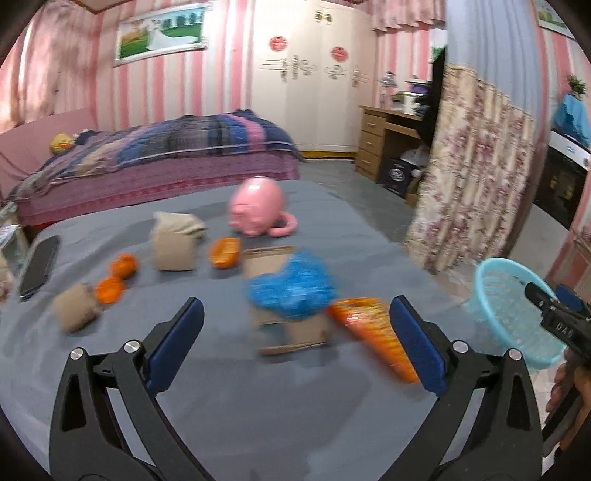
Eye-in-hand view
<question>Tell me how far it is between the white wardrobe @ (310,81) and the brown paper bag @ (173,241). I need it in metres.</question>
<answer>Estimated: 2.636 m.</answer>
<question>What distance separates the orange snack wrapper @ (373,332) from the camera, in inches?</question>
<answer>Around 7.2 in.</answer>
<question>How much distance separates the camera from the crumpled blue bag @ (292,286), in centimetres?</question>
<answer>The depth is 19.7 cm.</answer>
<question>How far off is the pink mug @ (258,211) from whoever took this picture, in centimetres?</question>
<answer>Estimated at 31.9 cm.</answer>
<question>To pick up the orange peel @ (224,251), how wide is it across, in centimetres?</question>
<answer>Just about 4.2 cm.</answer>
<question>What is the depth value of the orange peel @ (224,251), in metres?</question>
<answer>Somewhere near 0.277 m.</answer>
